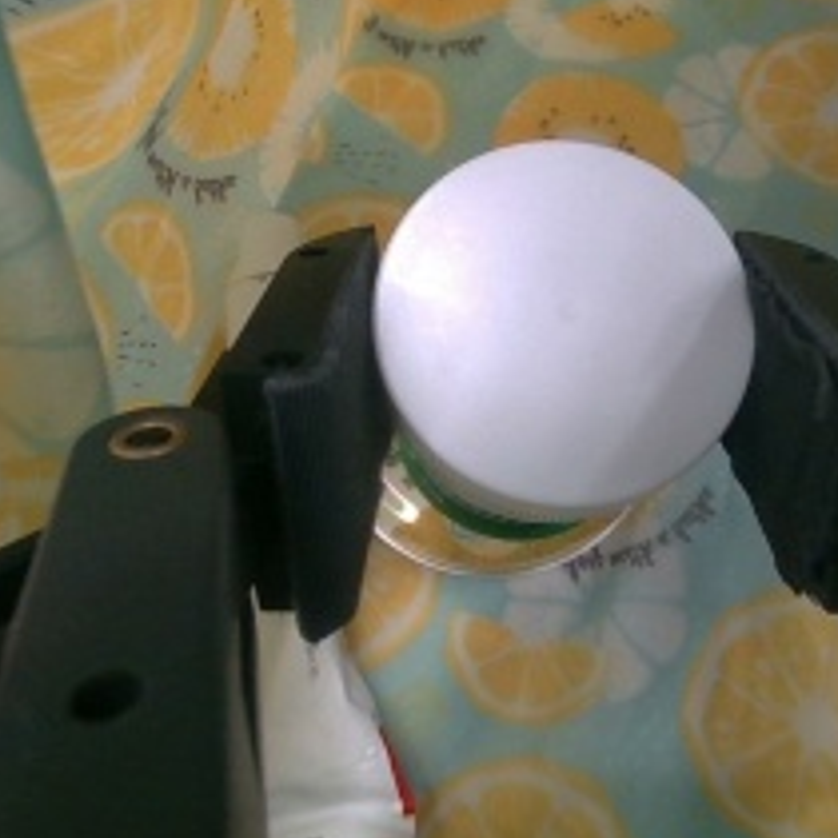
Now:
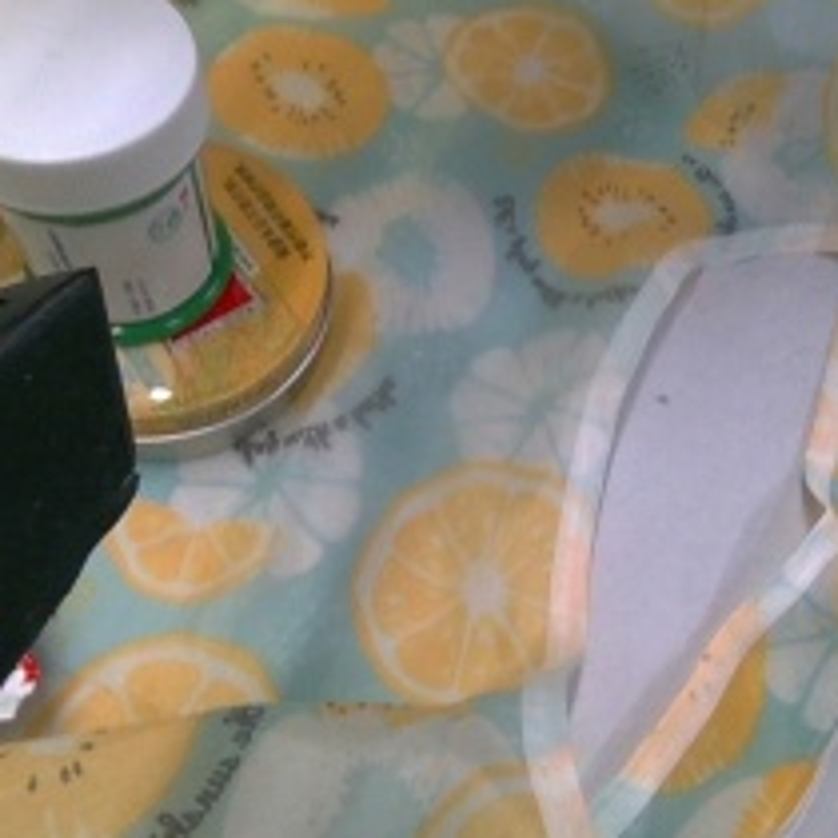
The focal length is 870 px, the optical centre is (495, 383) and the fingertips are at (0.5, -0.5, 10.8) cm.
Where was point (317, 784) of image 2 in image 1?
out of view
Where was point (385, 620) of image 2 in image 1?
[716, 747]
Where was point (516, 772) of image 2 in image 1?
out of view
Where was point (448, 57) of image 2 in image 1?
[745, 100]
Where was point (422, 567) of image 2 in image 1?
[751, 694]
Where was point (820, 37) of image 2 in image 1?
out of view
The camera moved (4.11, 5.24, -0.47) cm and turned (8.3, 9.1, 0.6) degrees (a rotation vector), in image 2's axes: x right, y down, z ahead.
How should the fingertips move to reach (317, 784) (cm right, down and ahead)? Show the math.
Match in image 1: out of view, so can't triangulate
Estimated depth ≈ 12.7 cm
Right of the camera = (x − centre x) × depth ÷ focal length = (317 − 495) × 12.7 ÷ 870 = -2.6 cm
Down from the camera = (y − centre y) × depth ÷ focal length = (784 − 383) × 12.7 ÷ 870 = 5.9 cm
Offset = (right, down, depth) − fingertips = (-2.6, 5.9, 12.7) − (0.5, -0.5, 10.8) = (-3.1, 6.4, 1.9) cm
Between the fingers? no
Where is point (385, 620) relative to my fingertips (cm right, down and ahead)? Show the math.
Match in image 1: (716, 747)
Lens distortion: small
Without the rotation = (716, 747) rotated by (-8.3, -9.1, -0.6) degrees = (589, 891)
Parallax in y = 891 − 620 = 271 px
Pixels from centre = 891 − 383 = 508 px
Depth = (focal length × move down − pixels from centre × move ahead) ÷ parallax = (870 × 5.24 − 508 × (-0.47)) ÷ 271 = (4558.8 − (-238.76)) ÷ 271 = 4797.56 ÷ 271 = 17.7 cm
Right of the camera = (x − centre x) × depth ÷ focal length = (385 − 495) × 17.7 ÷ 870 = -2.2 cm
Down from the camera = (y − centre y) × depth ÷ focal length = (620 − 383) × 17.7 ÷ 870 = 4.8 cm
Offset = (right, down, depth) − fingertips = (-2.2, 4.8, 17.7) − (0.5, -0.5, 10.8) = (-2.7, 5.3, 6.9) cm
Between the fingers? no
